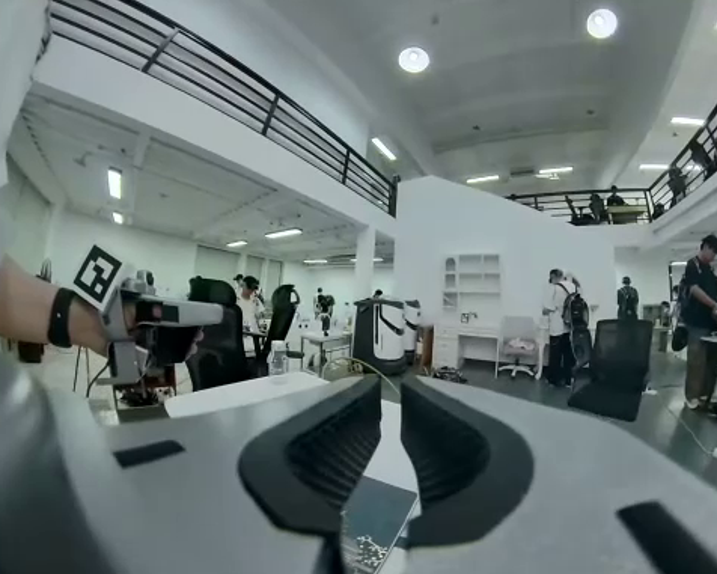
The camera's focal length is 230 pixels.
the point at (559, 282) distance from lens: 2.43 meters
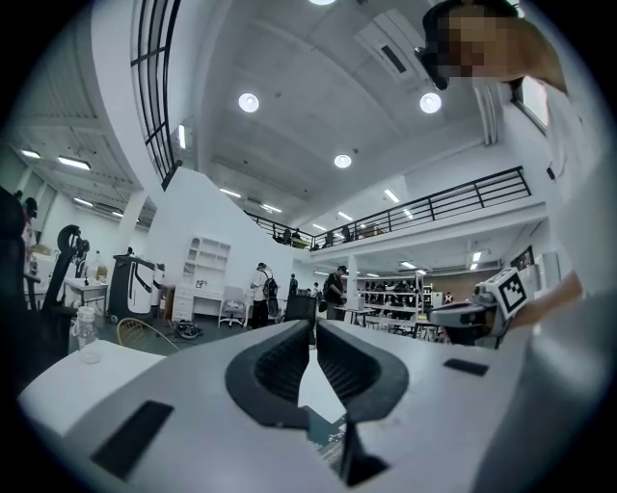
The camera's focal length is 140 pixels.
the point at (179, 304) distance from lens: 2.23 meters
